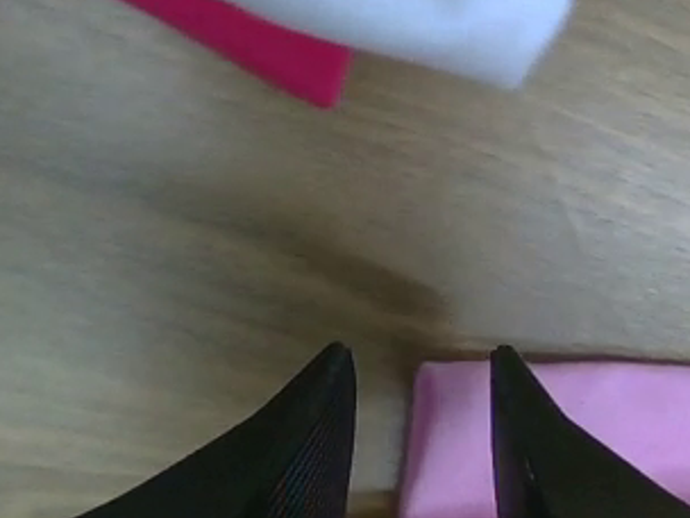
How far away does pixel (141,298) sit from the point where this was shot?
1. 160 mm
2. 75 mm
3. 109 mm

1.

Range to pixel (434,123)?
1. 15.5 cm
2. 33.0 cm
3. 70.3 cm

1.

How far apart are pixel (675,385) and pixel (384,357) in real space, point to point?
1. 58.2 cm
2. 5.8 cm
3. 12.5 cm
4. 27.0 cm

2.

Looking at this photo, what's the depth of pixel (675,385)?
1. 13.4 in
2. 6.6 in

2.

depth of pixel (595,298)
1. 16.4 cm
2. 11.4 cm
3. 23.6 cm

1.

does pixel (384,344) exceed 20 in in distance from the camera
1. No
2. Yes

1.

